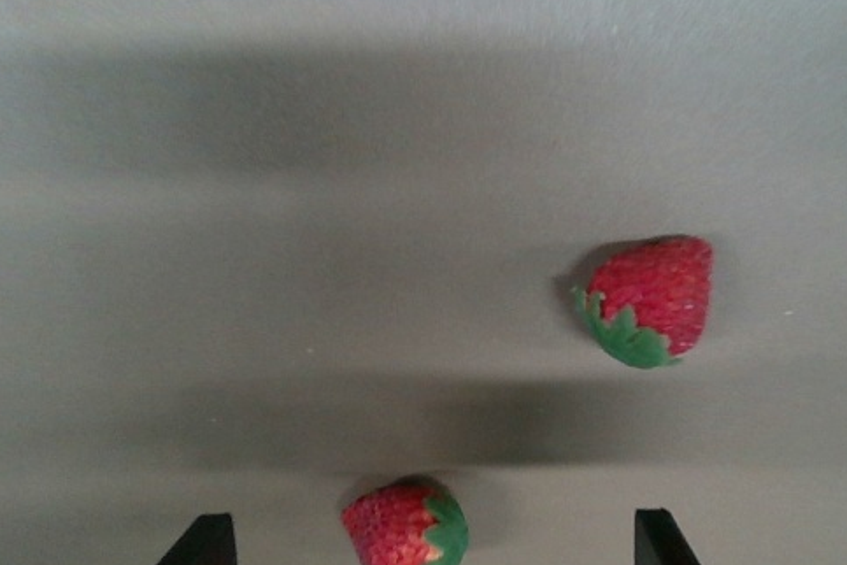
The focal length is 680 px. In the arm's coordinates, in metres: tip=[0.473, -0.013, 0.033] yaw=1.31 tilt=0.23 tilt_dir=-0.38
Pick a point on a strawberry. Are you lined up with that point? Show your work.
Strawberry: at (407, 537)
Where the gripper would land: (448, 427)
Gap right in the image ≈ -0.011 m
Gap up in the image ≈ -0.022 m
Image right, in the arm's axes = (cos(yaw), sin(yaw)) = (cos(1.31), sin(1.31)) = (0.258, 0.966)
Image up, in the arm's axes = (-sin(yaw), cos(yaw)) = (-0.966, 0.258)
Move = gap right · image right + gap up · image up = -0.011 · (0.258, 0.966) + (-0.022) · (-0.966, 0.258) = (0.018, -0.016) m
Goal = tip + move = (0.473, -0.013) + (0.018, -0.016) = (0.491, -0.029) m
Length of the move = √(0.018² + (-0.016)²) = 0.024 m
Lined up (within 0.02 m)? 0.024 ≥ 0.02, so no
